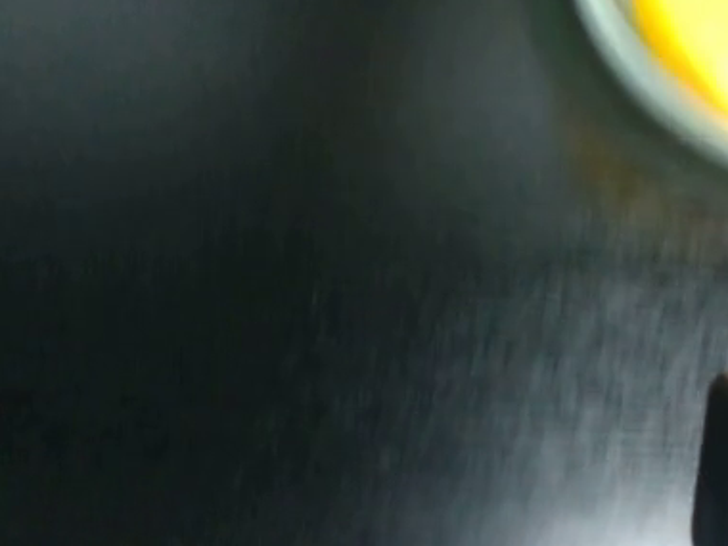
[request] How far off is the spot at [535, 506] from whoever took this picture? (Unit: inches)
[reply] 14.1 in
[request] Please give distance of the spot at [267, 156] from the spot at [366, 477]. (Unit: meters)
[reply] 0.104 m
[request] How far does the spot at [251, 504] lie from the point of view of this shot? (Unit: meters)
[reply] 0.333 m
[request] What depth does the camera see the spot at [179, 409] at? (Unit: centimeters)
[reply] 33.5 cm
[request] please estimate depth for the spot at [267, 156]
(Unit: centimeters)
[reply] 36.4 cm
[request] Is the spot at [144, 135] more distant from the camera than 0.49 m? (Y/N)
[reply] N
